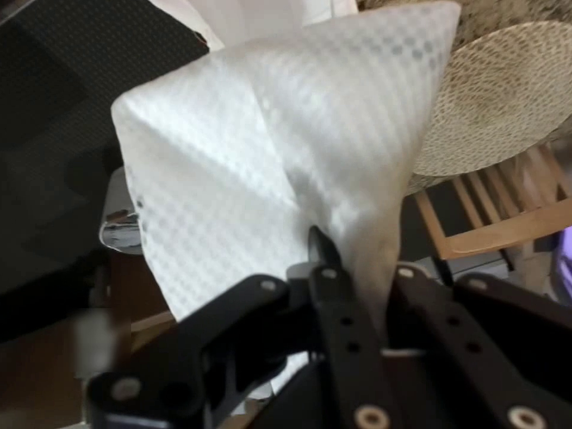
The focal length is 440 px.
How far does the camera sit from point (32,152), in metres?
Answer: Roughly 1.877 metres.
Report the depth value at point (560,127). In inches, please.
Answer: Roughly 37.5 inches.
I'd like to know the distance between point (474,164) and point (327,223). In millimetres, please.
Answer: Roughly 929 millimetres.
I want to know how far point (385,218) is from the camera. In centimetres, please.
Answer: Roughly 13.7 centimetres.
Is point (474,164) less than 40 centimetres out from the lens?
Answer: No.
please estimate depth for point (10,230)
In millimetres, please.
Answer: Roughly 2242 millimetres.
